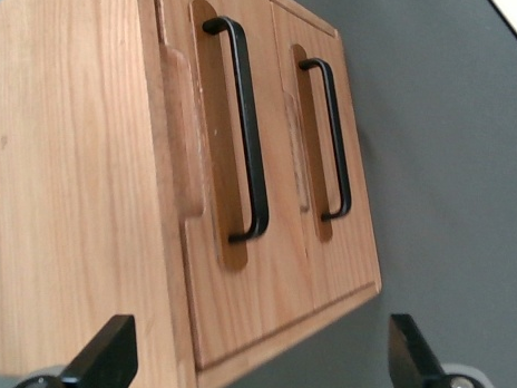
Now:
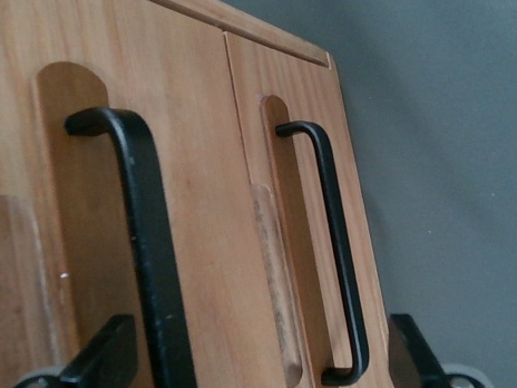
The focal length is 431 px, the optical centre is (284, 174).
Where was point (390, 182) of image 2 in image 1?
[376, 119]
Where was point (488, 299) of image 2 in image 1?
[439, 195]
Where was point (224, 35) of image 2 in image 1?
[270, 3]
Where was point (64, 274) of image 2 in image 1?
[200, 90]
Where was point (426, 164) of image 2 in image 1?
[400, 105]
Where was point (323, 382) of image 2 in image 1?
[322, 219]
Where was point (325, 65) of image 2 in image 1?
[333, 36]
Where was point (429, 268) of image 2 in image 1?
[401, 177]
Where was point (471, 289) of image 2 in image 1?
[429, 189]
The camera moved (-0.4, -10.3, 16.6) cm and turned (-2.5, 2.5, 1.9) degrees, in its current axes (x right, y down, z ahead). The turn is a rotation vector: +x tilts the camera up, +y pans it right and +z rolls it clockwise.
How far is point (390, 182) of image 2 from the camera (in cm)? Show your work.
In image 1: (376, 119)
Lens distortion: small
Without the rotation = (376, 119) rotated by (2.5, -2.5, -1.9) degrees = (355, 98)
Disparity in y = 98 - 182 = -84 px
Pixels from centre = 98 - 174 = -76 px
Depth = (focal length × move down - pixels from centre × move ahead) / disparity = (431 × (-10.3) - (-76) × 16.6) / (-84) = (-4439.3 - (-1261.6)) / (-84) = -3177.7 / (-84) = 37.8 cm
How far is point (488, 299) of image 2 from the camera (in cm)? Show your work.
In image 1: (439, 195)
Lens distortion: small
Without the rotation = (439, 195) rotated by (2.5, -2.5, -1.9) degrees = (418, 171)
Disparity in y = 171 - 299 = -128 px
Pixels from centre = 171 - 174 = -3 px
Depth = (focal length × move down - pixels from centre × move ahead) / disparity = (431 × (-10.3) - (-3) × 16.6) / (-128) = (-4439.3 - (-49.8)) / (-128) = -4389.5 / (-128) = 34.3 cm
